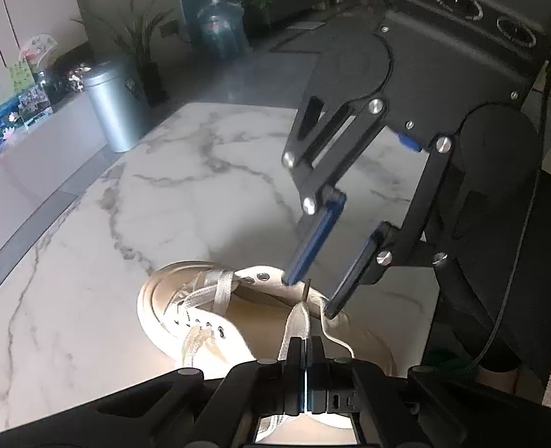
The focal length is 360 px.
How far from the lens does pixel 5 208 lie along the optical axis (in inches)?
46.21

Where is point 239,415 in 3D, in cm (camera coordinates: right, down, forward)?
(-0.9, 4.3, 7.3)

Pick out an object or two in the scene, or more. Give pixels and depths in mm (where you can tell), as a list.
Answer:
- white shoelace (295,324)
- marble counter (184,168): 559 mm
- cream canvas shoe (251,318): 266 mm

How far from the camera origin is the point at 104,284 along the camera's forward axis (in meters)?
0.408

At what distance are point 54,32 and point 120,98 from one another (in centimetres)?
60.2

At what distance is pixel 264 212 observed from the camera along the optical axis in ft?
1.493

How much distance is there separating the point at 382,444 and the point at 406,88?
156mm

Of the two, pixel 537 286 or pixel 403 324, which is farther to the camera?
pixel 403 324

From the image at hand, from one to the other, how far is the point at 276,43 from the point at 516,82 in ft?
8.256

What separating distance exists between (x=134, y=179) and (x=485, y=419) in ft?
1.935

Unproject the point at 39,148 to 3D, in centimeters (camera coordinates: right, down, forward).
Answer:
(-99.6, -33.5, 126.5)

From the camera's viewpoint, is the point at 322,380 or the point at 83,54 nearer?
the point at 322,380

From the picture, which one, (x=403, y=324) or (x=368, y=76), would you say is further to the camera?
(x=403, y=324)

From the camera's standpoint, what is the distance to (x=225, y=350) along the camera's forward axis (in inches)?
9.16

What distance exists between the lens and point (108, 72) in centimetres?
126.0

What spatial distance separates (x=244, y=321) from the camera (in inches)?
10.32

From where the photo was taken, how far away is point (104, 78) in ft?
4.131

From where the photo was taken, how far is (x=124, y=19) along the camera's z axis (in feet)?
5.234
